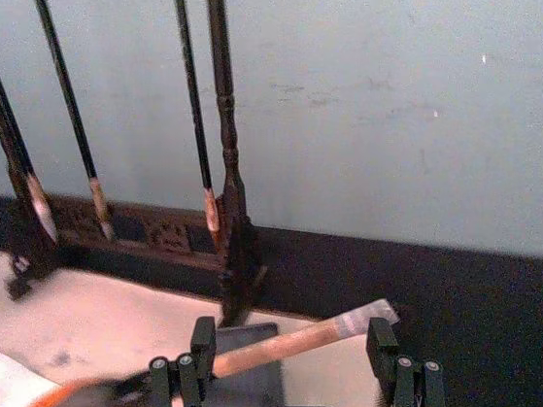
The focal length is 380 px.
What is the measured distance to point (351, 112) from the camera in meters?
0.415

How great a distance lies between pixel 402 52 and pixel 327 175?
0.155m

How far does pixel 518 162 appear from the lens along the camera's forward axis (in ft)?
1.251

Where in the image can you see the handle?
(296, 342)

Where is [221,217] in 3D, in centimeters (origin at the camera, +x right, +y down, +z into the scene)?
(-4.1, 1.1, 32.1)

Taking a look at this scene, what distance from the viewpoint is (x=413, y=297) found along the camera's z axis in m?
0.372

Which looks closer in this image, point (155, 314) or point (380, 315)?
point (380, 315)

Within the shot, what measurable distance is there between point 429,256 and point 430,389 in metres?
0.328

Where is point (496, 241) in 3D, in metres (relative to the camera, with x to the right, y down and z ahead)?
(0.253, 0.043, 0.424)

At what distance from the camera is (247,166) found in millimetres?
492

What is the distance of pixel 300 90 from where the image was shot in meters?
0.423

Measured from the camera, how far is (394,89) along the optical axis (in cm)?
39.0

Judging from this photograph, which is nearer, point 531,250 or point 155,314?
point 155,314

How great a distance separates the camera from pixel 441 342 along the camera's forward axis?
0.320m

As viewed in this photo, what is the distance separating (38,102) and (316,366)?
54.0 centimetres

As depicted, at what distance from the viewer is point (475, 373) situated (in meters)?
0.293

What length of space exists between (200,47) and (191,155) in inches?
5.50

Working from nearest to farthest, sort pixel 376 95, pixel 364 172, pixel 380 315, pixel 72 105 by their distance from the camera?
pixel 380 315
pixel 72 105
pixel 376 95
pixel 364 172
